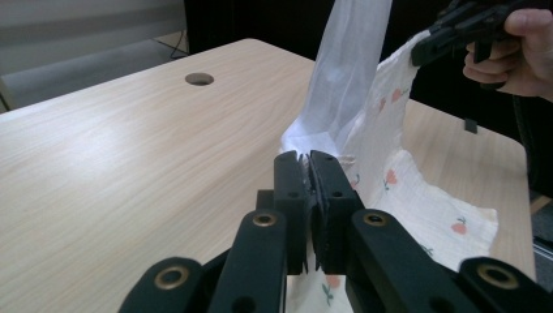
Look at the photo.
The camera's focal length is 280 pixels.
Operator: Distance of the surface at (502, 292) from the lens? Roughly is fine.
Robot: 2 inches
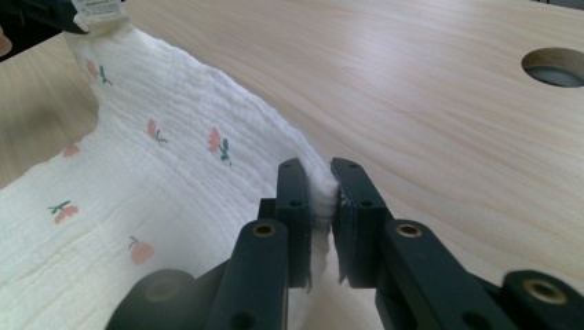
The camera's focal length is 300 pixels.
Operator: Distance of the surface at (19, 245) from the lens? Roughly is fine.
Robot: 8 inches
